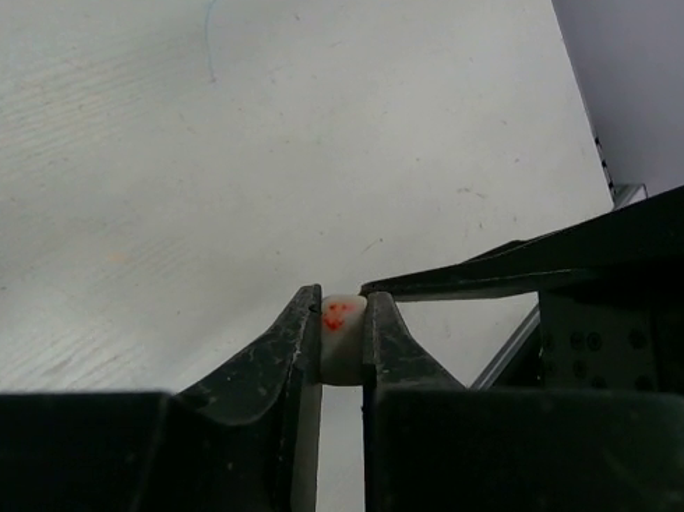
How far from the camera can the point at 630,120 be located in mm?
607

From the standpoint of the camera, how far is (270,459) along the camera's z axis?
0.225ft

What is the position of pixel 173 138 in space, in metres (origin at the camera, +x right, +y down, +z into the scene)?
(-0.091, -0.063, 0.298)

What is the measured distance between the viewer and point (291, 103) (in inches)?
13.55

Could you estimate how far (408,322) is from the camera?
40.7cm

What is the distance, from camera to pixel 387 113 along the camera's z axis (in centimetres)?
39.5

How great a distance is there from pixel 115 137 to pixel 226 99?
0.07 meters

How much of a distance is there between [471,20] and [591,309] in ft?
1.14

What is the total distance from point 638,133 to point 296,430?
649 mm

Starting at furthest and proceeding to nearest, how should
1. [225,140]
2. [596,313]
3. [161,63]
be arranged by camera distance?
1. [225,140]
2. [161,63]
3. [596,313]

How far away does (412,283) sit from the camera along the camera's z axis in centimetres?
17.3

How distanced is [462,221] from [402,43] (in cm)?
14.8

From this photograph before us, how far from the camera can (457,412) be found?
0.03m

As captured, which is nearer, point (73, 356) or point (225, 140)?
point (73, 356)

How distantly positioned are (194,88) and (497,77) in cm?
28.8

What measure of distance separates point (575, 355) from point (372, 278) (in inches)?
8.08

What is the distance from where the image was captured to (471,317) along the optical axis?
0.45 m

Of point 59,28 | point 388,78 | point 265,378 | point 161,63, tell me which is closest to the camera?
point 265,378

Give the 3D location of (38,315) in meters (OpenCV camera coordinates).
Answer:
(-0.140, 0.028, 0.259)

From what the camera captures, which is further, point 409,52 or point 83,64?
point 409,52

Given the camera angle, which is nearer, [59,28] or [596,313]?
[596,313]

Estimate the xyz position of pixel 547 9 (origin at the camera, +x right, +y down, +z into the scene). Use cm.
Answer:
(20.7, -24.9, 53.2)

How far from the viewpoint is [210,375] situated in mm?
91
